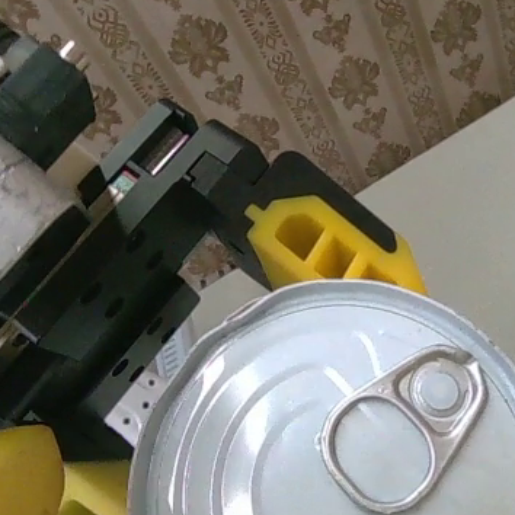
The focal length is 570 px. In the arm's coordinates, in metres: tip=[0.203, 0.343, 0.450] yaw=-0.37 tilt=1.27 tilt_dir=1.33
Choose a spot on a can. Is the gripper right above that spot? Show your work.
Can: at (342, 437)
Going straight down, the gripper lands at: (348, 488)
Error right in the image ≈ 0.001 m
Error up in the image ≈ 0.008 m
Image right, in the arm's axes = (cos(yaw), sin(yaw)) = (cos(-0.37), sin(-0.37)) = (0.932, -0.362)
Image up, in the arm's axes = (-sin(yaw), cos(yaw)) = (0.362, 0.932)
Move = error right × image right + error up × image up = 0.001 × (0.932, -0.362) + 0.008 × (0.362, 0.932) = (0.004, 0.007) m
Goal = tip + move = (0.203, 0.343) + (0.004, 0.007) = (0.207, 0.350) m
Distance to move = √(0.004² + 0.007²) = 0.008 m
Lined up (within 0.02 m)? 0.008 < 0.02, so yes
